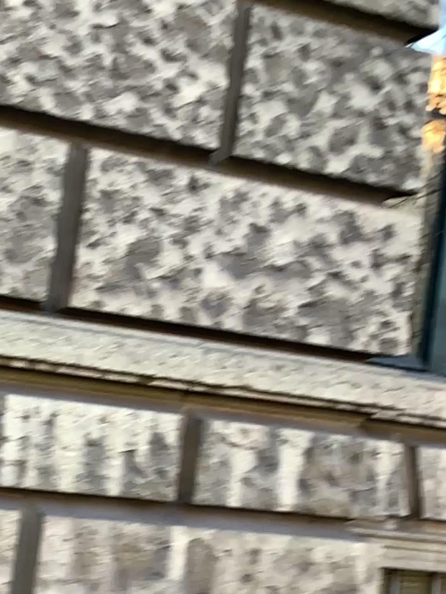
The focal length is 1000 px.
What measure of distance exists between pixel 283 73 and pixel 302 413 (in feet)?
3.31

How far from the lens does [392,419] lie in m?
3.20

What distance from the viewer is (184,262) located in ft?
9.43

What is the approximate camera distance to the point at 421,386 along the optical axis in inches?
126

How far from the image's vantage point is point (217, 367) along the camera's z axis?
289 centimetres

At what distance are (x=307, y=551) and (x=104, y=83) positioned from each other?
4.83 feet

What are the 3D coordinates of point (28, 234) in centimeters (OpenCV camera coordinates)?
(-53, -17, 269)

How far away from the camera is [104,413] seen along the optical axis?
2756 mm

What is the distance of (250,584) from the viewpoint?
2.90 meters

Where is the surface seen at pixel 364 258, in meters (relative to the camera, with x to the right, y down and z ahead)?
(0.42, -0.11, 3.09)

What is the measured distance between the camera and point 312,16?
121 inches

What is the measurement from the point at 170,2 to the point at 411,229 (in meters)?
1.00

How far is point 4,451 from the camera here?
2.62 metres

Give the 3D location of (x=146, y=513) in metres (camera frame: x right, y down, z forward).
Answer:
(-0.21, 0.61, 2.80)

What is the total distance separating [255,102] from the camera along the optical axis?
2.98 m
